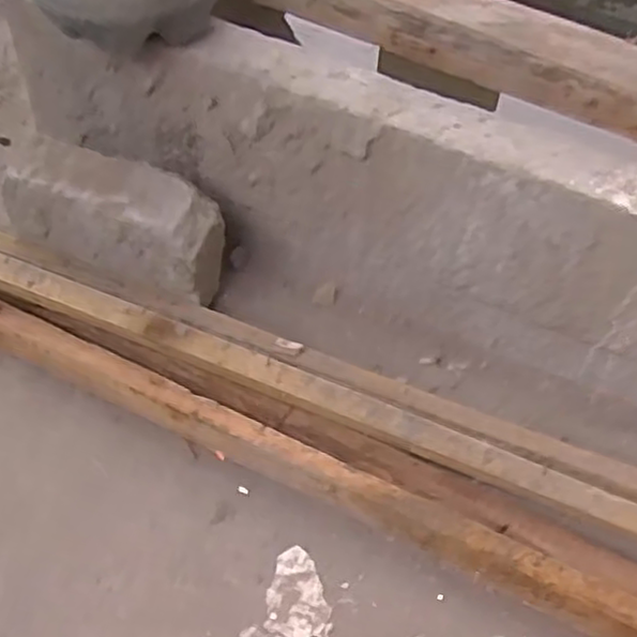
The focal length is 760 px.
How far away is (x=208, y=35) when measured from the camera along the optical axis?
104.6 centimetres

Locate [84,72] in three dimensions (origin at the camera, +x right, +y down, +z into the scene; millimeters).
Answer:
(-322, -325, 1137)

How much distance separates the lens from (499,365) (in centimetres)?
107.8

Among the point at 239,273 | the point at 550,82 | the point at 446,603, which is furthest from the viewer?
the point at 239,273

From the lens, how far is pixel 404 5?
1023 millimetres

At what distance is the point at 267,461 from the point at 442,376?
31.4cm

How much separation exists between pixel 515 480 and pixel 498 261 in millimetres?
285

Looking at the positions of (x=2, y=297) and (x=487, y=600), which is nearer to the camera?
(x=487, y=600)

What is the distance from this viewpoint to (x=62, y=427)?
989 millimetres

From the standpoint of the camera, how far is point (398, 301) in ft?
3.613

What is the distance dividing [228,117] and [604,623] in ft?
2.558

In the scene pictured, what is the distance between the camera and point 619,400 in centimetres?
102.2

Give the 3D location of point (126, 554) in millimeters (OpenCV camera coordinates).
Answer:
(-229, 285, 879)

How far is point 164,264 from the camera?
1038mm

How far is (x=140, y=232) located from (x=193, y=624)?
49.5cm

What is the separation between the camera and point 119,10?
0.950 metres

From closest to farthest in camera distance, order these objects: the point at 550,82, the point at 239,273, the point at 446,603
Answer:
1. the point at 446,603
2. the point at 550,82
3. the point at 239,273

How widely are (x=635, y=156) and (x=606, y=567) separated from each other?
1.569 ft

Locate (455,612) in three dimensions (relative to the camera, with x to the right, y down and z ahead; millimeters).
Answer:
(161, 348, 844)

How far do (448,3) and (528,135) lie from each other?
200mm

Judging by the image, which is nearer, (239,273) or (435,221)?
(435,221)

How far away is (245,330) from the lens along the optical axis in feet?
3.411

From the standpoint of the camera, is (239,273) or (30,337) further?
(239,273)
